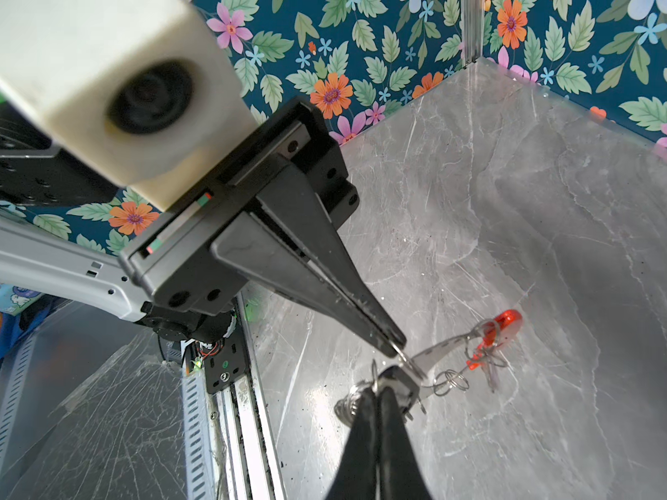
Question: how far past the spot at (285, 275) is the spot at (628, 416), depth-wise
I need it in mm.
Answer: 148 mm.

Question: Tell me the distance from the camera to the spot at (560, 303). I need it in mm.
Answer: 331 mm.

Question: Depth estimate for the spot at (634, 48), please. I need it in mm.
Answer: 354 mm.

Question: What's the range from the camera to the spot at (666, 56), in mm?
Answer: 322 mm.

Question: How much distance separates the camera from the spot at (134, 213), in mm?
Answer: 688 mm.

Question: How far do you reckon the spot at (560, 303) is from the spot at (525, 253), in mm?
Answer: 79 mm.

